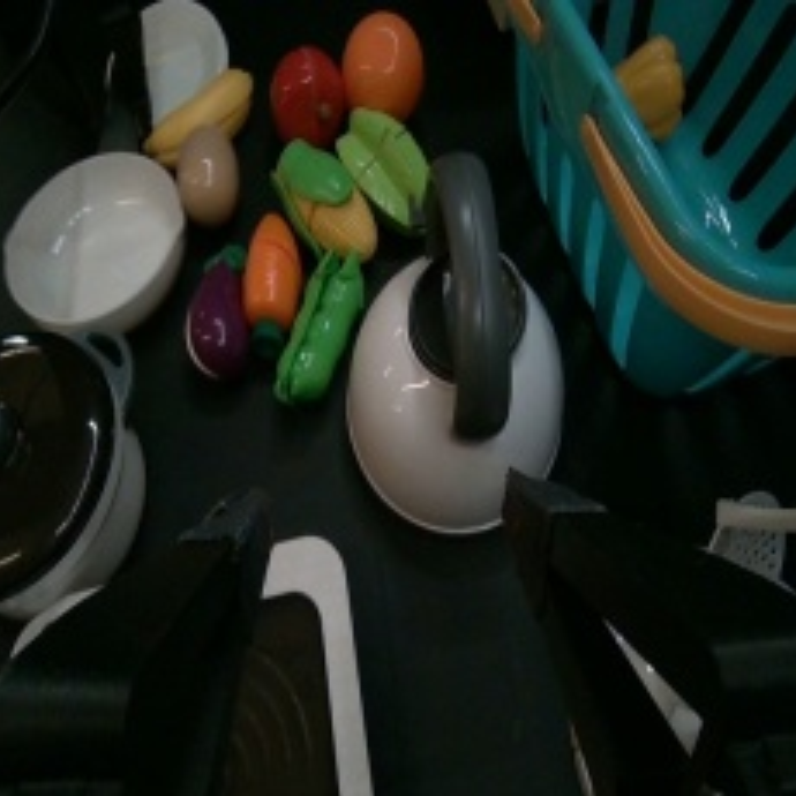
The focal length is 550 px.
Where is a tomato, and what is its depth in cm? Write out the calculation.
Location: (306, 84)
Endpoints: (271, 96), (344, 96)
Size in pixels = 344 − 271 = 73 px
True size ≈ 4.9 cm
Depth = focal length × true size / size in pixels = 550 × 4.9 / 73 = 36.9 cm
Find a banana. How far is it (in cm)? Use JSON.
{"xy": [226, 102], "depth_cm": 37.3}
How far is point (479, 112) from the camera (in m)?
0.399
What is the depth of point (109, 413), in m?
0.266
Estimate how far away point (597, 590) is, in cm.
10.1
